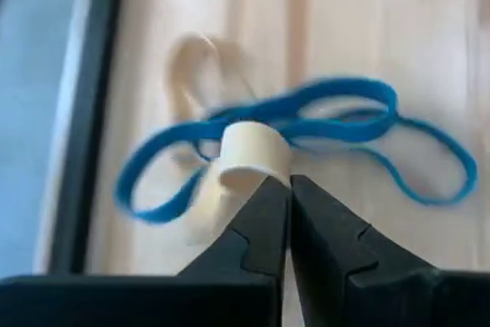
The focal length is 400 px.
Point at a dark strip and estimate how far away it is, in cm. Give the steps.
Location: (78, 186)
Edges: (77, 84), (107, 88)
Apparent size = √((107 - 77)² + (88 - 84)²) = 30 px
Real size ≈ 2.0 cm
Distance from the camera = focal length × real size / apparent size = 400 × 2.0 / 30 = 26.7 cm
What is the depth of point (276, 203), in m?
0.086
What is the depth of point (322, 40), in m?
0.244
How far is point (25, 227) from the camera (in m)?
1.407
